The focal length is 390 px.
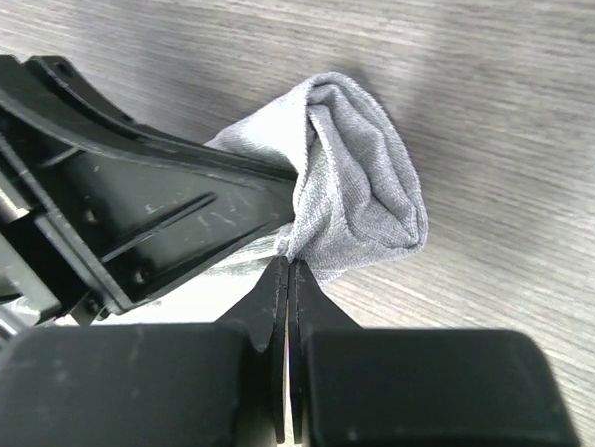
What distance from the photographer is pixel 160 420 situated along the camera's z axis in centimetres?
3.0

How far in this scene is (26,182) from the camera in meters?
0.132

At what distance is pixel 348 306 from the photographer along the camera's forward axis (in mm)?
194

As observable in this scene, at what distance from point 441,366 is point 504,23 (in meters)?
0.123

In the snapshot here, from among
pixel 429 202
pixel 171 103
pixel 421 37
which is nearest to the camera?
pixel 421 37

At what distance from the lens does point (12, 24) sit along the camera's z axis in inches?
9.72

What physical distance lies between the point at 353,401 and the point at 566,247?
0.442 feet

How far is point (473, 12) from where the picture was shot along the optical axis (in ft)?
0.396

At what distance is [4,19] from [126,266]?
0.705ft

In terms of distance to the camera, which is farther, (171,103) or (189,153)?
(171,103)

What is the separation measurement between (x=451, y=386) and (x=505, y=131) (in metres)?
0.121

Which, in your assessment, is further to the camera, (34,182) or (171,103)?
(171,103)

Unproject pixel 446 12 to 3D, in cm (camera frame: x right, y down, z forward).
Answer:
(4.8, -6.8, 12.4)

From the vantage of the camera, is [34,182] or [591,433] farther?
[591,433]

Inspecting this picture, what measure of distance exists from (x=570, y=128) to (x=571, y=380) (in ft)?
0.320

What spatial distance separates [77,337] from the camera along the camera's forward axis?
3.4 cm

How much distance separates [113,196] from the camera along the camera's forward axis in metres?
0.148

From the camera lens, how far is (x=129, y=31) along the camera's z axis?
19.8cm

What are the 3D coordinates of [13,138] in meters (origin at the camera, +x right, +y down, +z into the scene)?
(-0.095, -0.029, 0.130)

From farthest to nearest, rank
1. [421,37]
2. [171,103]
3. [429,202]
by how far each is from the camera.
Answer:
1. [171,103]
2. [429,202]
3. [421,37]

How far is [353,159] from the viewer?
0.148m

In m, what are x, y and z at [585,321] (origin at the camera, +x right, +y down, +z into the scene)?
(0.103, 0.035, 0.139)

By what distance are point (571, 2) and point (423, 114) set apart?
0.050 m
